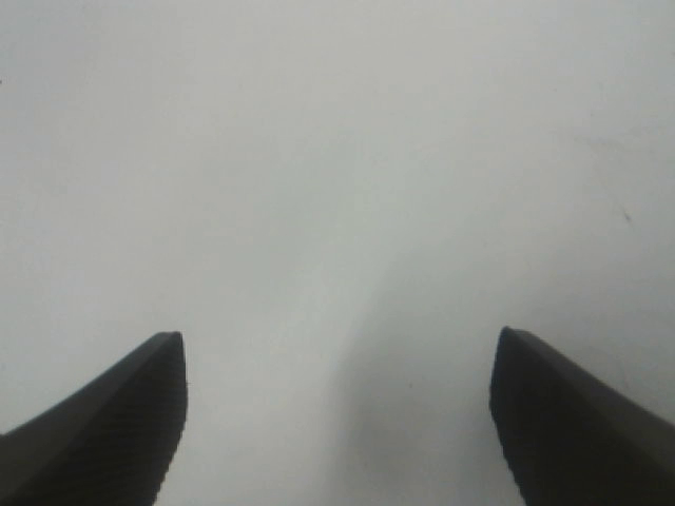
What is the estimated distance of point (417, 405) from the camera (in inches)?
7.78

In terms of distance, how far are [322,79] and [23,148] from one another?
0.495ft

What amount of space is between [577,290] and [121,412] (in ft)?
0.553

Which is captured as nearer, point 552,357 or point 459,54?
point 552,357

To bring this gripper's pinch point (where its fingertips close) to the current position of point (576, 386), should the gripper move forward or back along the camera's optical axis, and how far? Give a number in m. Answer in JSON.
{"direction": "back", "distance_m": 0.029}

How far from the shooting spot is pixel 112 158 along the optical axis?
0.822ft

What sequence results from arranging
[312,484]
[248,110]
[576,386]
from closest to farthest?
1. [576,386]
2. [312,484]
3. [248,110]

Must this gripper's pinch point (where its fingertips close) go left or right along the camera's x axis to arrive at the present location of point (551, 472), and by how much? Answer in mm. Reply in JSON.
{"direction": "right", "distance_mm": 38}

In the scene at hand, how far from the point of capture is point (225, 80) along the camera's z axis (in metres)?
0.252

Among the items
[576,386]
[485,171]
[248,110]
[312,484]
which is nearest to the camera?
[576,386]

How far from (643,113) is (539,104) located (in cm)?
4.0

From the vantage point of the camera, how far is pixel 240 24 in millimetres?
260

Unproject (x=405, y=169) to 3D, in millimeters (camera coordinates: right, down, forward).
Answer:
(29, -27, 224)

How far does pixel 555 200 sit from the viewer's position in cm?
21.0

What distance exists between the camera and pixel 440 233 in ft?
0.703

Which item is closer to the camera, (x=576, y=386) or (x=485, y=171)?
(x=576, y=386)

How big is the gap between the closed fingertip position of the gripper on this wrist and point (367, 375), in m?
0.087

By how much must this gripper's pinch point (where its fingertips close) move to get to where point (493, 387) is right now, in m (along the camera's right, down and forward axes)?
(0.035, 0.004, 0.000)

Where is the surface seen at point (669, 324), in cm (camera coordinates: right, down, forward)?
(11.9, 3.3, 19.1)

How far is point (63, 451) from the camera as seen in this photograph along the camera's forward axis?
7.1 centimetres

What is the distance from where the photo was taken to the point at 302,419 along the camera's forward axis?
203 mm

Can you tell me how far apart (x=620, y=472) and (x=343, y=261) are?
0.494 feet

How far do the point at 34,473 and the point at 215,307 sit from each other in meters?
0.157

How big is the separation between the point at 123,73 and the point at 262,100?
0.075 m

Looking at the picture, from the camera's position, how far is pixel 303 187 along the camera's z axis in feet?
0.753

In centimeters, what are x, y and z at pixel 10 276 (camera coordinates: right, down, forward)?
(-14.9, 2.0, 24.2)
